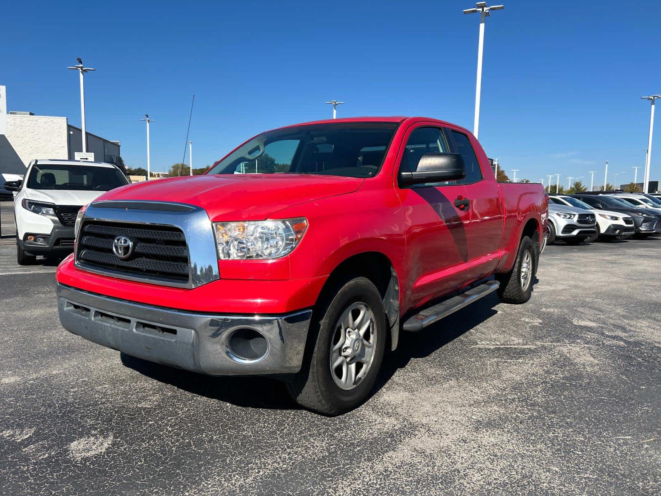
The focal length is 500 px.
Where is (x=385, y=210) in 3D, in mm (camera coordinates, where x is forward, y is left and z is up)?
(3248, -352, 238)

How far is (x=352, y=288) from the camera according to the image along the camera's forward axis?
2.93 meters

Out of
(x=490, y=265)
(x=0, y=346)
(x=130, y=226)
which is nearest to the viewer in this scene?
(x=130, y=226)

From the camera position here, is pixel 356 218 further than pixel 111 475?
Yes

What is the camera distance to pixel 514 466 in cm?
251

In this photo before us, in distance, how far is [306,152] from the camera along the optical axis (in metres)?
4.16

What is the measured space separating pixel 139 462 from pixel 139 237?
1.16 m

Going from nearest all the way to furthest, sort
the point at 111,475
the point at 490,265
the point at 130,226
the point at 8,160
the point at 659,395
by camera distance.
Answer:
1. the point at 111,475
2. the point at 130,226
3. the point at 659,395
4. the point at 490,265
5. the point at 8,160

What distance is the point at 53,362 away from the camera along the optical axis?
12.8ft

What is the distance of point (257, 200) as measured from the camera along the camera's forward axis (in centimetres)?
269

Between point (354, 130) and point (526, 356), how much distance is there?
2.38 meters

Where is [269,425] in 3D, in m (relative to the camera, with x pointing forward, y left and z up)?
(2.91, 0.35, -1.03)

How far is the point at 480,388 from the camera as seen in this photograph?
11.6 ft

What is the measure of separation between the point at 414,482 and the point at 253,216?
4.92 ft

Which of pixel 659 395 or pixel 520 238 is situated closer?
pixel 659 395

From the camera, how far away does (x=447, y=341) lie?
467 centimetres

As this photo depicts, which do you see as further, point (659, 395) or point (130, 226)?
point (659, 395)

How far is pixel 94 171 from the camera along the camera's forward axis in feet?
29.9

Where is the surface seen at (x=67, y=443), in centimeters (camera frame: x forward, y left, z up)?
(267, 139, -104)

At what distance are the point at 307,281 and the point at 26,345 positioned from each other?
304 cm

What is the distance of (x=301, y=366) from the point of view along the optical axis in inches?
106

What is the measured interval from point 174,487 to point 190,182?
1.78 metres

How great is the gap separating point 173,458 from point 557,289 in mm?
6435
